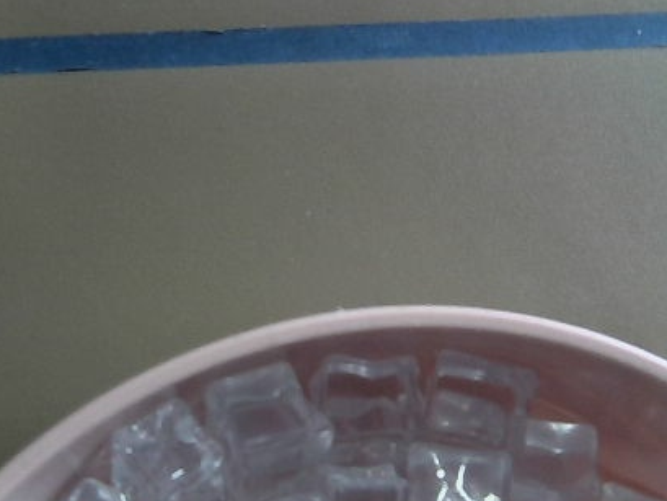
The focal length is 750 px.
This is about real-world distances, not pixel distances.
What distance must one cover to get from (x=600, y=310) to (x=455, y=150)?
2.60 inches

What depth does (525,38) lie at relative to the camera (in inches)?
8.91

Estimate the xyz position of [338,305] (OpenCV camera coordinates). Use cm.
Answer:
(0.1, 1.6, 22.3)

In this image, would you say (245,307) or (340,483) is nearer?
(340,483)

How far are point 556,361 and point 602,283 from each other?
0.090 meters

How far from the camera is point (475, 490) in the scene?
17.2cm

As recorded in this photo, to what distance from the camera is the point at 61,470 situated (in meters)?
0.149

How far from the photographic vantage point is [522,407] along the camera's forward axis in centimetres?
17.3

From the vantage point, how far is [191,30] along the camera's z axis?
21.9 centimetres

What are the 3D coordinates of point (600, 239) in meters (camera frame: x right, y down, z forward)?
(0.081, -0.003, 0.229)

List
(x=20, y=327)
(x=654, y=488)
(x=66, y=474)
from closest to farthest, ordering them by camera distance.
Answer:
1. (x=66, y=474)
2. (x=654, y=488)
3. (x=20, y=327)

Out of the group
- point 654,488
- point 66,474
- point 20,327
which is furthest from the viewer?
point 20,327

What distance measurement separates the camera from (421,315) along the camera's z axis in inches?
4.82

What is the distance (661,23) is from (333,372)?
14.9cm

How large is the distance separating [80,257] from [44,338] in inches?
1.01

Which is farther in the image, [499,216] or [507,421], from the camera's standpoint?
[499,216]

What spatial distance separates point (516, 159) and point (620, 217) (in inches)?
1.46

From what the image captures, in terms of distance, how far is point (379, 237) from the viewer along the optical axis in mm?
224

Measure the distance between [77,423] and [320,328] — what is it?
0.042m

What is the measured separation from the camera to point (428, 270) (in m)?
0.225

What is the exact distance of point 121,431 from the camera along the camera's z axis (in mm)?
156

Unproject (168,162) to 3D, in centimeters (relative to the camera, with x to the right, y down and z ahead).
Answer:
(-4.7, -2.5, 21.8)

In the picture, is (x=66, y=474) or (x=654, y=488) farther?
(x=654, y=488)
